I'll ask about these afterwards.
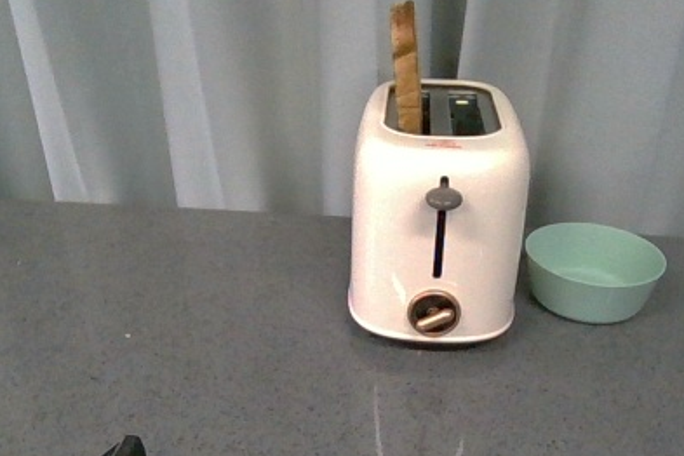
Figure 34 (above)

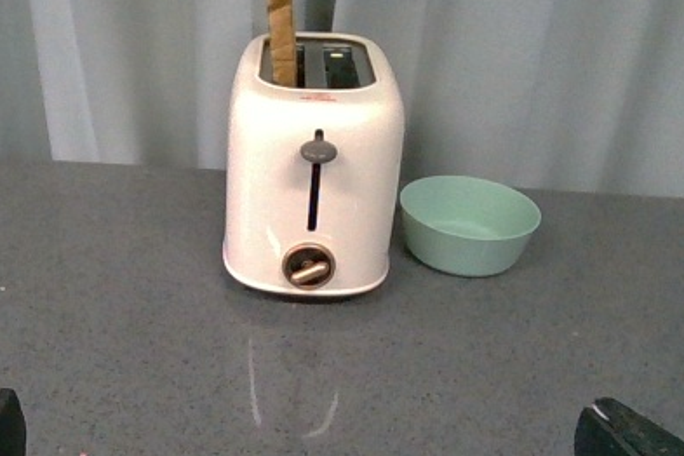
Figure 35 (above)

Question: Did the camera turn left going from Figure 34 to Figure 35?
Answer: no

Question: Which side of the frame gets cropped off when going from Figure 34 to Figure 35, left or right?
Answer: left

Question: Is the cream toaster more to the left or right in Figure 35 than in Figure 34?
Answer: left

